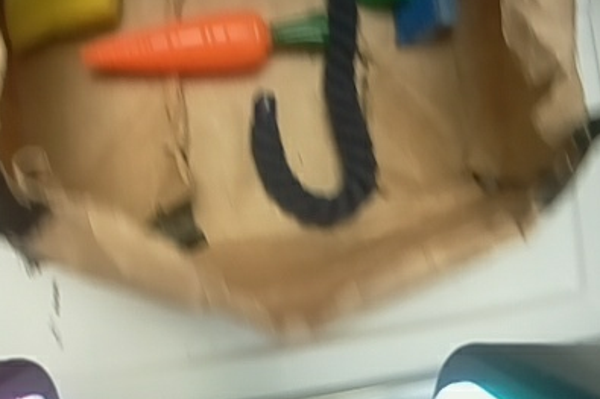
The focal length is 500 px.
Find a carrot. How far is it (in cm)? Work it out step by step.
Pixel: (178, 44)
Endpoints: (86, 64), (272, 38)
Span in pixels = √((272 − 86)² + (64 − 38)²) = 188 px
Actual span ≈ 9.5 cm
Depth = focal length × actual span / span in pixels = 500 × 9.5 / 188 = 25.3 cm
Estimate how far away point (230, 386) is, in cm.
27.6
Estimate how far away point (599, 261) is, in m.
0.28
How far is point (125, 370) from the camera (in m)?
0.28
